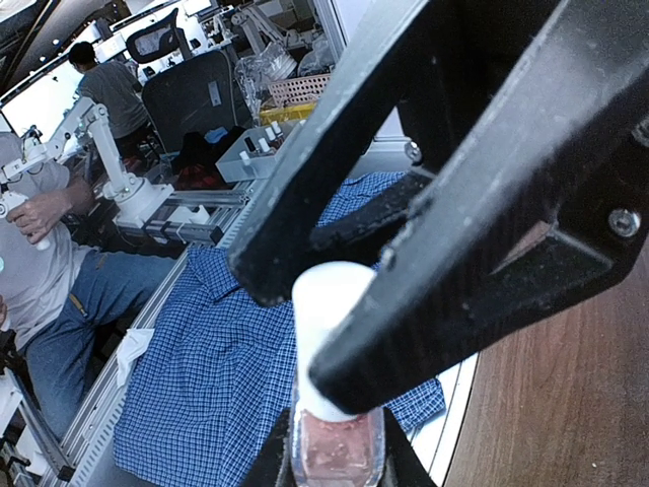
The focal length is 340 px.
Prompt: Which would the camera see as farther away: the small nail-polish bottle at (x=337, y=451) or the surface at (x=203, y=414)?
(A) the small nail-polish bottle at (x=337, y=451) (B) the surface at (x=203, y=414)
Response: B

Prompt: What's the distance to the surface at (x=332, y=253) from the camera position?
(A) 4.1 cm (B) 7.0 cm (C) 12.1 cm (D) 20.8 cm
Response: B

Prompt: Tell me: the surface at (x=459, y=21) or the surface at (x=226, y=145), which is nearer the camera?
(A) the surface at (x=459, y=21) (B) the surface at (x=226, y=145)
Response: A

